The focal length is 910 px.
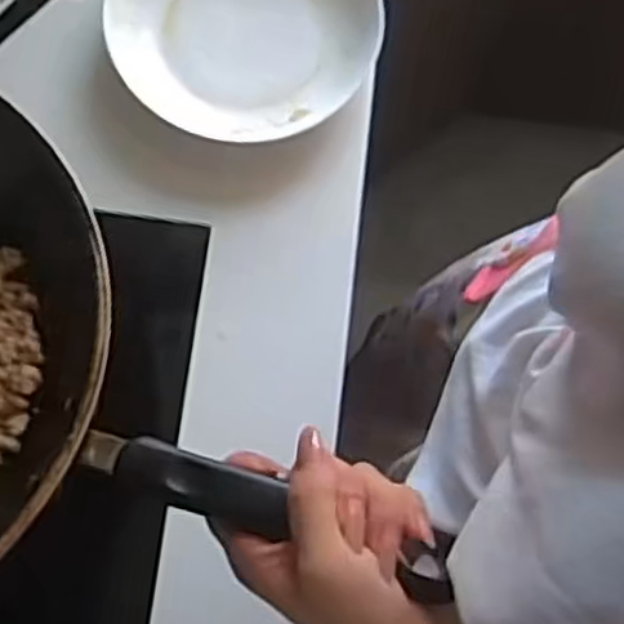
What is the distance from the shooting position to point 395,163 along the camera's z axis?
1456 mm

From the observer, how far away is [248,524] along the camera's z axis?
413 mm

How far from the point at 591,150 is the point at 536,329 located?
996 millimetres

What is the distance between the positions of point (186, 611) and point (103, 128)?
0.59 m

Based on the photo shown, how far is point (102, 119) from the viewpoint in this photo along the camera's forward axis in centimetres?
59.5

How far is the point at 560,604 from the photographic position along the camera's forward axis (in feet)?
1.07

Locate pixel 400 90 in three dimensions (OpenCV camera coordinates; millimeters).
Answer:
(134, -340, 1367)

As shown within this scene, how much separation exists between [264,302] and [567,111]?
35.68 inches

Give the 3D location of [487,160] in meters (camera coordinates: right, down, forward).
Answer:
(0.280, -0.245, 1.441)

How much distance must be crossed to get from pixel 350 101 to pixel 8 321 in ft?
0.88

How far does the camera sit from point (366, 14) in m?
0.66

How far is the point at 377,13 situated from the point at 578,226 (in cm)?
32.2

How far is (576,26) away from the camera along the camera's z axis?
4.189 feet

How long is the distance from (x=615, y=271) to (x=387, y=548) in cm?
15.4

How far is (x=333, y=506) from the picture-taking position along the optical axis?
0.40 m

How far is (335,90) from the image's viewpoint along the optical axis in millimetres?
641

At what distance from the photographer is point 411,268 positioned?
1537 mm

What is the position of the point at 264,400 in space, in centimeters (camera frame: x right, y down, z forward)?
(-3.1, 5.7, 60.6)
